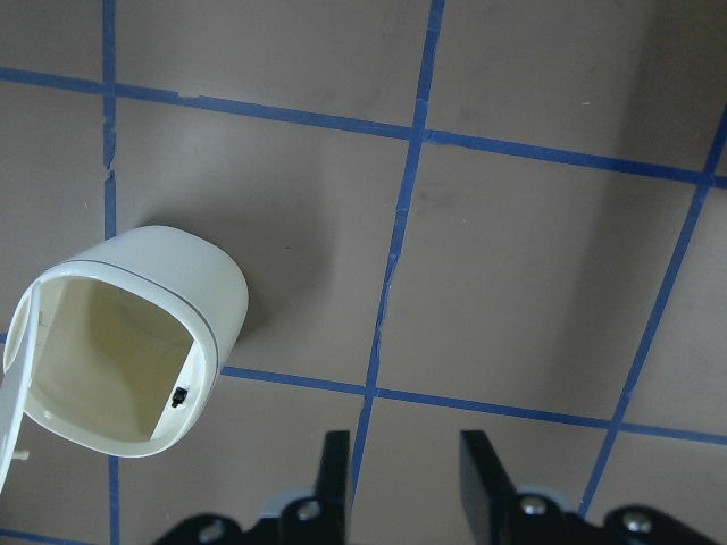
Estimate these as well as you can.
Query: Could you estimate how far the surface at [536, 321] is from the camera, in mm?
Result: 466
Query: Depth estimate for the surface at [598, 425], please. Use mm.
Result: 501
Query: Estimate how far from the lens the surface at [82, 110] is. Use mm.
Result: 413
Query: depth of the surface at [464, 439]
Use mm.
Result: 151
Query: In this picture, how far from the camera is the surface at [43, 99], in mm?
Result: 411
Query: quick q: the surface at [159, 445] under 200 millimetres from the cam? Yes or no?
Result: no
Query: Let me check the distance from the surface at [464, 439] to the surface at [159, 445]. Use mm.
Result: 279
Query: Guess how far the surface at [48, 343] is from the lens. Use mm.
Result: 350
